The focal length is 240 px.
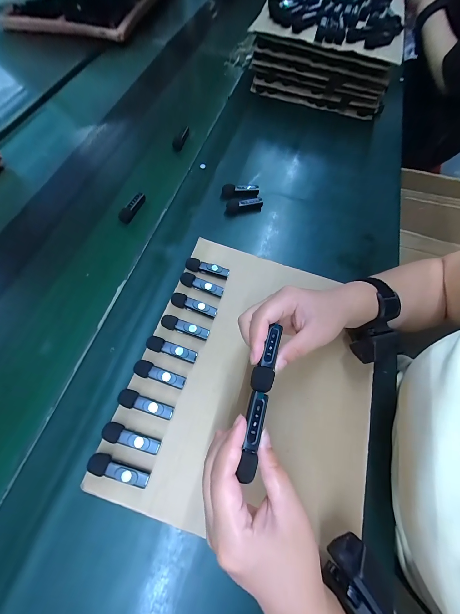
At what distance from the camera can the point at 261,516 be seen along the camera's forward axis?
170 millimetres

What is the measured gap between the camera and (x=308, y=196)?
47.8 cm

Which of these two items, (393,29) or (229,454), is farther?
(393,29)

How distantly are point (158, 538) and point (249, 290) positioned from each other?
0.304m

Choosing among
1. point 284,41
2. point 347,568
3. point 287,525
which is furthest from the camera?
point 284,41

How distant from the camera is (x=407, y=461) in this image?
233 millimetres

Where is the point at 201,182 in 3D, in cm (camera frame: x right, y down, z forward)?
(-5.4, -23.6, 46.2)

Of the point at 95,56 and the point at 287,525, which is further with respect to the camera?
the point at 95,56

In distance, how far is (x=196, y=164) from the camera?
1.548ft

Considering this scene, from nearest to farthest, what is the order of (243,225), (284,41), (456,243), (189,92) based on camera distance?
(243,225) < (284,41) < (456,243) < (189,92)

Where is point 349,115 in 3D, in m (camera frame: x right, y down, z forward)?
(0.276, -0.442, 0.563)

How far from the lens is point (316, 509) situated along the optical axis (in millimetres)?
297

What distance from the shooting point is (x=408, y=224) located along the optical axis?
27.26 inches

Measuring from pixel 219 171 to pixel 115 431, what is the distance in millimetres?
474

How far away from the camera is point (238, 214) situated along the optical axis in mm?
435

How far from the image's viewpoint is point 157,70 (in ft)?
2.732

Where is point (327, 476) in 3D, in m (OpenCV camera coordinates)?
(0.126, 0.219, 0.315)

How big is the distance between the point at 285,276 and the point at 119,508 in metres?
0.353

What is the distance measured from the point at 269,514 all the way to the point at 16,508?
10.80 inches

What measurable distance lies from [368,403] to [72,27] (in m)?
1.103

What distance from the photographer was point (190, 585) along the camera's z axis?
0.237 m

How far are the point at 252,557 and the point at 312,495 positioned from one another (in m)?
0.195

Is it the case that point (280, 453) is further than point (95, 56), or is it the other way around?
point (95, 56)
